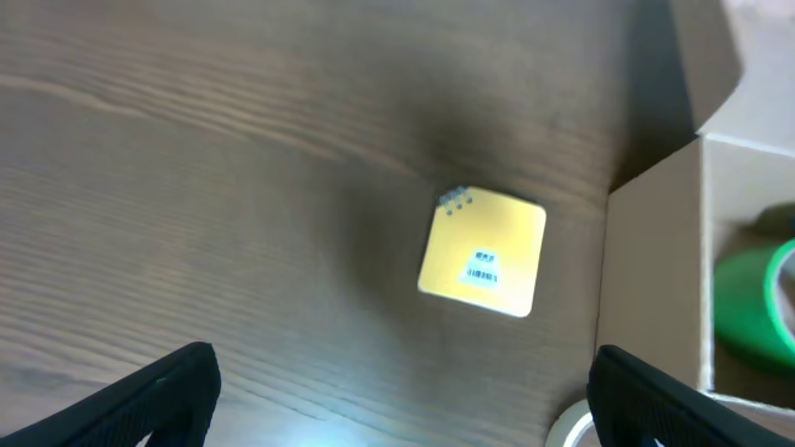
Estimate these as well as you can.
(1) In this gripper-camera shot, is the white tape roll at (570, 427) positioned more than 50 cm from the fingertips, measured point to point? Write 1 for yes and 0 for no.
Solution: 0
(2) Keeping the gripper still, would the green roll at (758, 309) need to go left to be in line with it? Write 1 for yes and 0 for no.
Solution: 1
(3) Should the white tape roll at (570, 427) go down or up in the frame in order to reach the green roll at (758, 309)?
Solution: Up.
